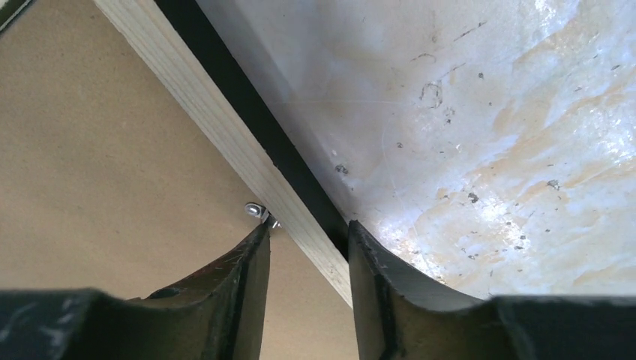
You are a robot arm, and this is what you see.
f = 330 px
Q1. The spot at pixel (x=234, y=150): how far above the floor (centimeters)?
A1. 1.6 centimetres.

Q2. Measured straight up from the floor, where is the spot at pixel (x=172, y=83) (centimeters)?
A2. 1.6 centimetres.

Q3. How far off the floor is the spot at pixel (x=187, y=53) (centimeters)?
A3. 1.6 centimetres.

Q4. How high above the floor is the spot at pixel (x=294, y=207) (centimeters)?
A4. 1.6 centimetres.

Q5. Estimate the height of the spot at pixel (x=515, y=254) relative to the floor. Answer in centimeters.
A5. 0.0 centimetres.

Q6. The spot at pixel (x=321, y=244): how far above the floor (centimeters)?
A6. 1.6 centimetres.

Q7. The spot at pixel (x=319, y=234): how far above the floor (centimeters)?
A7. 1.6 centimetres.

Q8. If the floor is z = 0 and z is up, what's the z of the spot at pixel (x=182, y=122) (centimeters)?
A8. 0.0 centimetres.

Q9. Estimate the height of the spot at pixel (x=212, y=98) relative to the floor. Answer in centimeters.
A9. 1.6 centimetres.

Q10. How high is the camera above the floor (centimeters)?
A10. 10.6 centimetres.

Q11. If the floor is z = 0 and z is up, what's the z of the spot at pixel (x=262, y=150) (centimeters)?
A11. 1.6 centimetres.

